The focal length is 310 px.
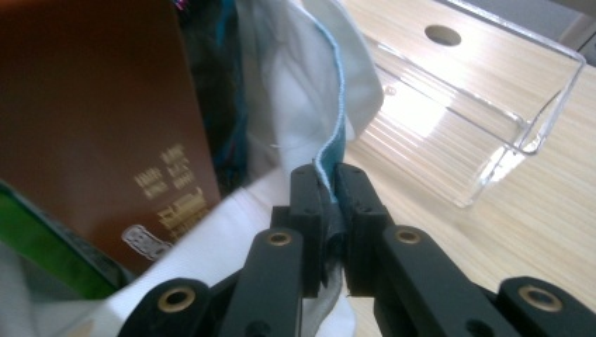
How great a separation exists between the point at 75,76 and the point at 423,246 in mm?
90

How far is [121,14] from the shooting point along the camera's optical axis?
7.1cm

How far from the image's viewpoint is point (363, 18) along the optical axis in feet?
1.38

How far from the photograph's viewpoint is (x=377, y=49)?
38.2 cm

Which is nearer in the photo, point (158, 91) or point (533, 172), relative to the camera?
point (158, 91)

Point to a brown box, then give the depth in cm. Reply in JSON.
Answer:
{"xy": [90, 111], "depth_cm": 8.1}

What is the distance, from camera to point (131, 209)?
11.5 centimetres

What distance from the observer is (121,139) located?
0.09 metres

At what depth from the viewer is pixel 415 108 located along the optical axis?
0.33 metres

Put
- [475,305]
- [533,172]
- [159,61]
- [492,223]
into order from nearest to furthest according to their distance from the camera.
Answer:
[475,305] → [159,61] → [492,223] → [533,172]

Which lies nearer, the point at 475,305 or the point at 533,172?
the point at 475,305

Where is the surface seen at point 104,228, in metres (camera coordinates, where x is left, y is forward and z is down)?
(0.071, 0.111, 0.022)

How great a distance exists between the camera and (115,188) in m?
0.10

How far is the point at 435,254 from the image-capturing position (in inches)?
2.49

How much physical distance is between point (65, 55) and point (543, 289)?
4.31 inches

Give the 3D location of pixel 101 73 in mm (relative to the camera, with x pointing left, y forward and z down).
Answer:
(49, 77, -24)

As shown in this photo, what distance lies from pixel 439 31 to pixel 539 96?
0.494 feet

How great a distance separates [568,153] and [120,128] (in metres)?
0.39
